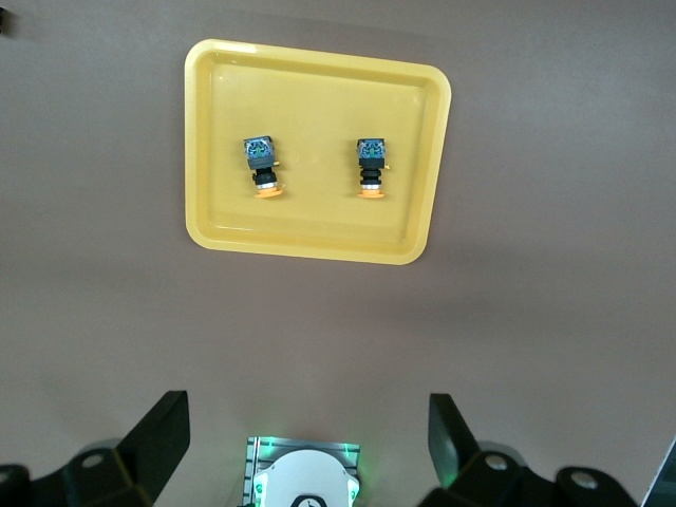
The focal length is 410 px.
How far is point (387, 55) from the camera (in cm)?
52.8
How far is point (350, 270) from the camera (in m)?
0.616
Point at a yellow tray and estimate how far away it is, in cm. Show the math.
Position in the image: (315, 100)
Edge pixels: (185, 141), (438, 169)
Span in the image = √((438 - 185)² + (169 - 141)²) = 255 px
Actual span ≈ 33.2 cm
Distance = focal length · actual span / span in the image = 410 · 33.2 / 255 = 53.4 cm
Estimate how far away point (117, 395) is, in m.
0.664
